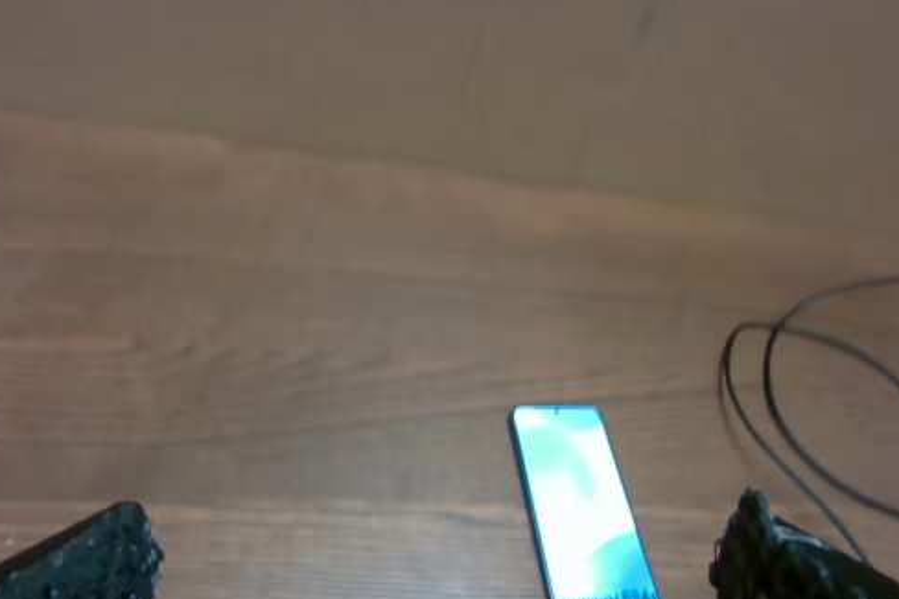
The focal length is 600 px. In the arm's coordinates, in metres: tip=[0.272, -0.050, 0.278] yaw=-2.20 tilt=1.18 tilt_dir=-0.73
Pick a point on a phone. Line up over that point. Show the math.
Phone: at (603, 592)
Going straight down, the gripper lands: below the image
Error right in the image: about 0.173 m
Error up in the image: about 0.084 m
Image right, in the arm's axes = (cos(yaw), sin(yaw)) = (cos(-2.20), sin(-2.20)) = (-0.589, -0.808)
Image up, in the arm's axes = (-sin(yaw), cos(yaw)) = (0.808, -0.589)
Move = error right * image right + error up * image up = 0.173 * (-0.589, -0.808) + 0.084 * (0.808, -0.589) = (-0.034, -0.189) m
Goal = tip + move = (0.272, -0.050) + (-0.034, -0.189) = (0.238, -0.239) m
Length of the move = sqrt((-0.034)^2 + (-0.189)^2) = 0.192 m
Already lined up (within 0.02 m)? 0.192 >= 0.02, so no
